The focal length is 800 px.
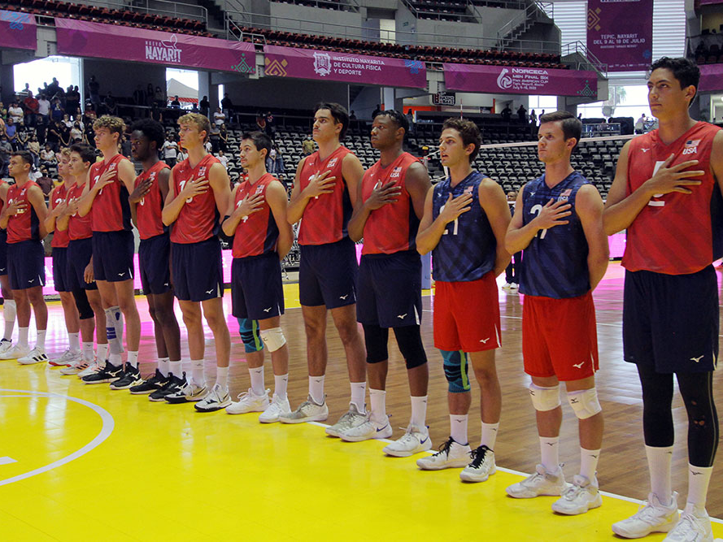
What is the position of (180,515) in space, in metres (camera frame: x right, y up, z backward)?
(-0.83, -1.12, -3.65)

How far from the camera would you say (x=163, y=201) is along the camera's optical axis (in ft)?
20.7

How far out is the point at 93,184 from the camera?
6899 millimetres

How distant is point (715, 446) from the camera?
10.8 ft

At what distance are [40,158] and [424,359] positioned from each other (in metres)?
15.8

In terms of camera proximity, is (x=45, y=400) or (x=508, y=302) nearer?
(x=45, y=400)

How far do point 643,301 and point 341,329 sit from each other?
2.23 metres

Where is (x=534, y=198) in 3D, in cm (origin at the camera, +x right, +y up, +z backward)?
(82, 35, -386)

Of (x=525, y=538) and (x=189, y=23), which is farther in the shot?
(x=189, y=23)

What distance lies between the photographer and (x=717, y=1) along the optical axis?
30470 millimetres

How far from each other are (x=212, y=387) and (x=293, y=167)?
17381 millimetres

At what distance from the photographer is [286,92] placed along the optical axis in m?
30.2

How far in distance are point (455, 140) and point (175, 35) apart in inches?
815

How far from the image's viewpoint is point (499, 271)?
14.0ft

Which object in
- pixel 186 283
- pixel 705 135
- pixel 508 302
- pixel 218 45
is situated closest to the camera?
pixel 705 135

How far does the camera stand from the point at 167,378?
6383 millimetres

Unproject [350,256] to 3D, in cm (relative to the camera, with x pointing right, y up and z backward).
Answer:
(-7, 9, -517)

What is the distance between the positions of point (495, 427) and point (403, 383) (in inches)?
98.3

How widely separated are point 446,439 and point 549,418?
1.17m

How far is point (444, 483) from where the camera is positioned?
4095 mm

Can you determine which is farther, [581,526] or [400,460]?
[400,460]

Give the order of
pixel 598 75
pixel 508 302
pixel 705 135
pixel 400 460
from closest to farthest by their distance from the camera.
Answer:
pixel 705 135 < pixel 400 460 < pixel 508 302 < pixel 598 75

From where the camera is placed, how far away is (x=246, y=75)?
2484cm
